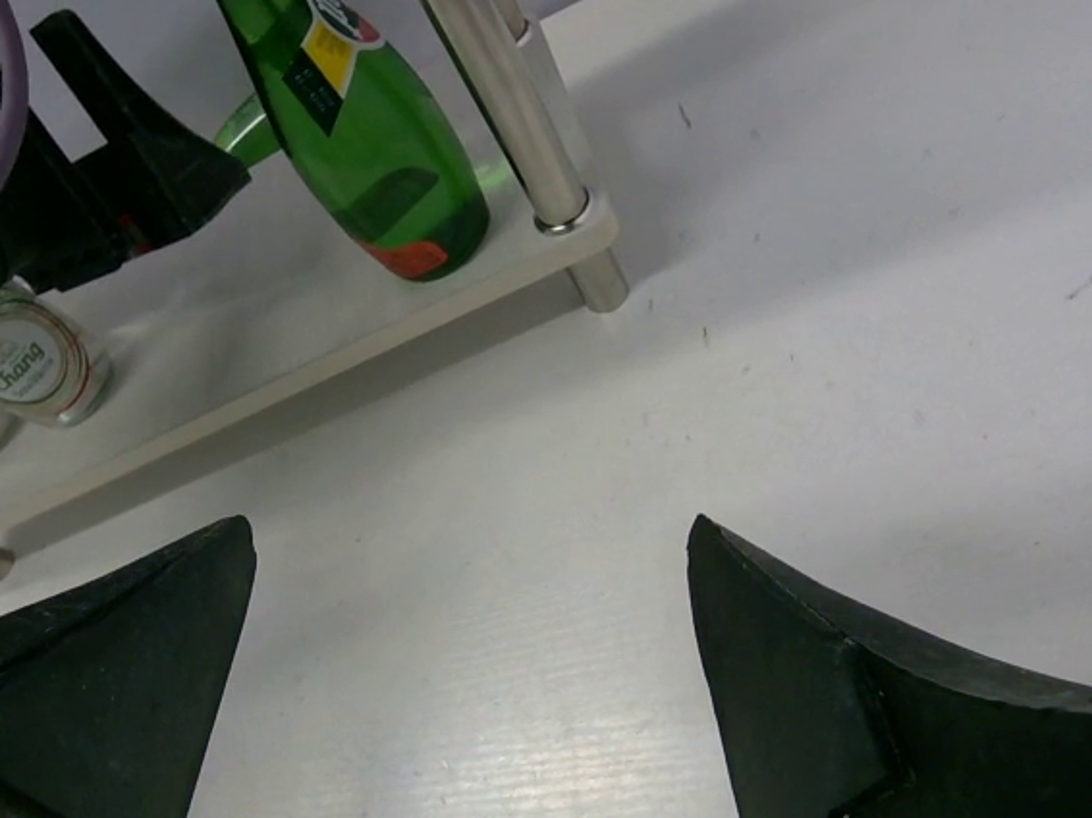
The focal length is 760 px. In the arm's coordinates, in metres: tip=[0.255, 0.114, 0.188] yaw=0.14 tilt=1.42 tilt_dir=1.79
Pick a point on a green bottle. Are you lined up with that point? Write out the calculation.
Green bottle: pixel (355, 120)
Where the gripper would land if lowered straight down: (697, 707)
Offset right in the picture ≈ -0.071 m
Offset up in the picture ≈ 0.204 m
Picture right, in the arm's axes = (cos(yaw), sin(yaw)) = (cos(0.14), sin(0.14)) = (0.990, 0.140)
Picture up, in the arm's axes = (-sin(yaw), cos(yaw)) = (-0.140, 0.990)
Move = offset right × picture right + offset up × picture up = -0.071 × (0.990, 0.140) + 0.204 × (-0.140, 0.990) = (-0.099, 0.192) m
Goal = tip + move = (0.255, 0.114) + (-0.099, 0.192) = (0.156, 0.306) m
Distance to move = √((-0.099)² + 0.192²) = 0.216 m
Lined up (within 0.02 m)? 0.216 ≥ 0.02, so no
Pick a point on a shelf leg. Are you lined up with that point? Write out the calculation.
Shelf leg: pixel (475, 24)
Where the gripper would land if lowered straight down: (697, 707)
Offset right in the picture ≈ -0.009 m
Offset up in the picture ≈ 0.200 m
Picture right, in the arm's axes = (cos(yaw), sin(yaw)) = (cos(0.14), sin(0.14)) = (0.990, 0.140)
Picture up, in the arm's axes = (-sin(yaw), cos(yaw)) = (-0.140, 0.990)
Move = offset right × picture right + offset up × picture up = -0.009 × (0.990, 0.140) + 0.200 × (-0.140, 0.990) = (-0.037, 0.197) m
Goal = tip + move = (0.255, 0.114) + (-0.037, 0.197) = (0.218, 0.311) m
Distance to move = √((-0.037)² + 0.197²) = 0.200 m
Lined up (within 0.02 m)? 0.200 ≥ 0.02, so no
